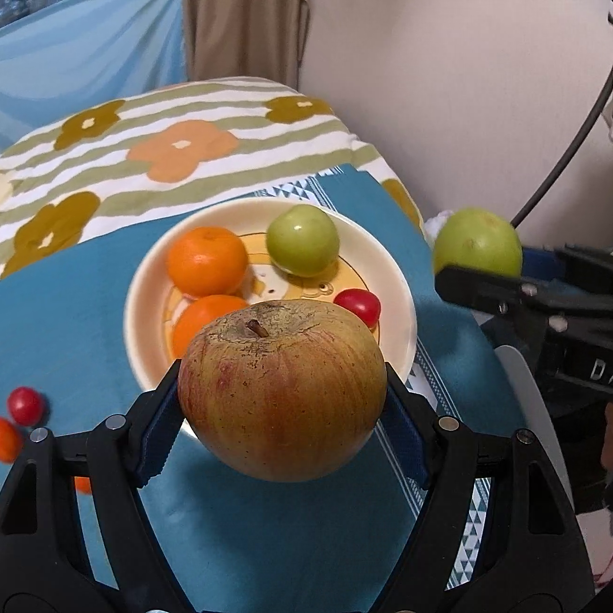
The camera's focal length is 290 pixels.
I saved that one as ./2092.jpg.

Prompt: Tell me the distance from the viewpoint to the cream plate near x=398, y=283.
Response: about 19.6 centimetres

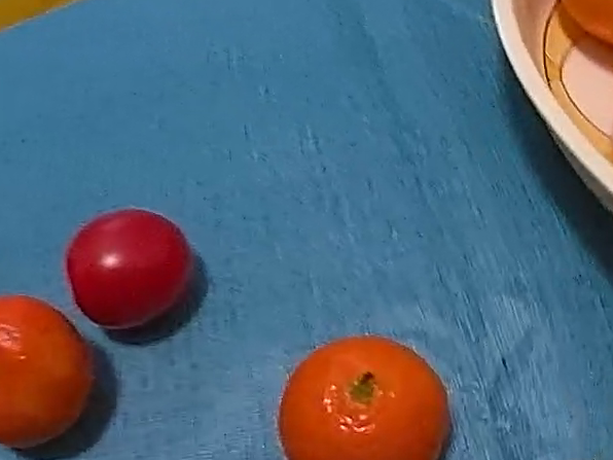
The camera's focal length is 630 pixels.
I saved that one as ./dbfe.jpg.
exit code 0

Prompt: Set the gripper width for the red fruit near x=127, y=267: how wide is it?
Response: about 3.2 centimetres

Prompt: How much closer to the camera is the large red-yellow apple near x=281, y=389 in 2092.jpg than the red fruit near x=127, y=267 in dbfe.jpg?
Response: 7.5 centimetres

